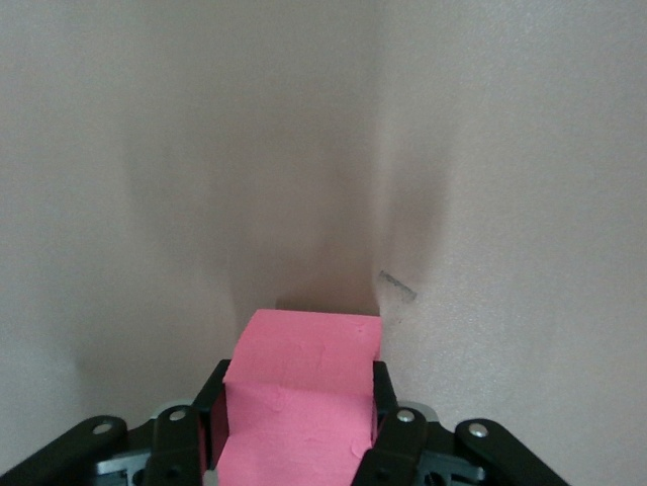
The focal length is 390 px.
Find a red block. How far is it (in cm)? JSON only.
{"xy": [304, 396], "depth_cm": 12.8}
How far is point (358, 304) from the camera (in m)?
0.185
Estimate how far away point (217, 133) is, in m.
0.177
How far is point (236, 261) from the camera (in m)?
0.190
